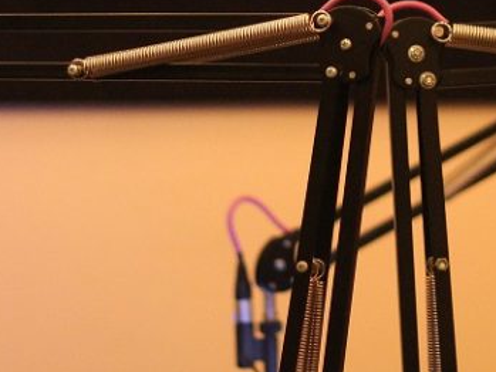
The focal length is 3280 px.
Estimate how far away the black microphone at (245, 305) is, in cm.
308.4
